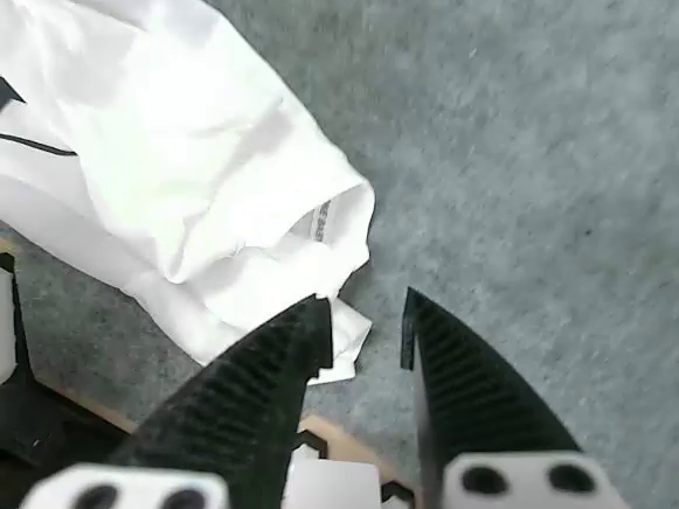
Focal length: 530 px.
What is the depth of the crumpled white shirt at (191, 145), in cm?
25.8
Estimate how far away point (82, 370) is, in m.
0.272
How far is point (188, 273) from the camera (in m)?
0.262
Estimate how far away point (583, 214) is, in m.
0.251
